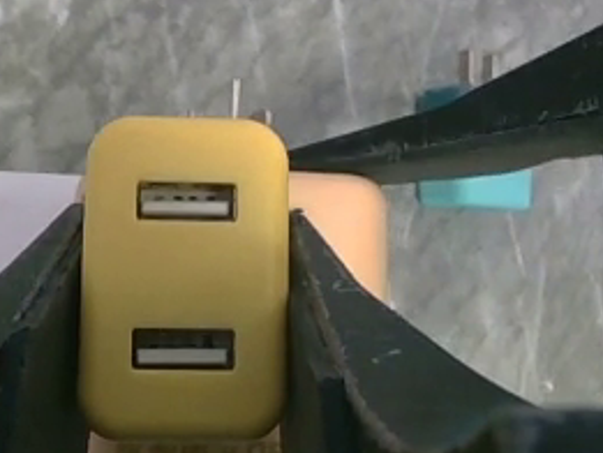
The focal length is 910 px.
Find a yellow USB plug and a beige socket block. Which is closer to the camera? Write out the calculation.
Yellow USB plug: pixel (183, 287), depth ≈ 11.0 cm
Beige socket block: pixel (354, 229), depth ≈ 15.9 cm
Compare the depths: 11.0 < 15.9
Closer to the camera: yellow USB plug
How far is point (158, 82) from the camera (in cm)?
28.7
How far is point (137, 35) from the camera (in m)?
0.28
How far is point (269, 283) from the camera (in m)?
0.11
